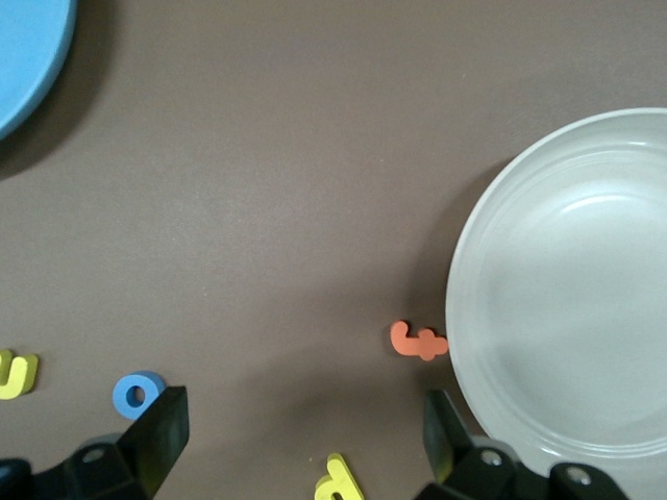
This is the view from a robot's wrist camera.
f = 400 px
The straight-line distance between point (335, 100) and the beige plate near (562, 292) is 0.16 m.
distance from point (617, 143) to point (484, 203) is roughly 0.08 m
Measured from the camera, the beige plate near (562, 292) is 0.22 m away.
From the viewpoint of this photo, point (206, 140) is 0.22 m away.
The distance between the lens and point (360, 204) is 0.22 m.
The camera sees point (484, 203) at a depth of 0.20 m.
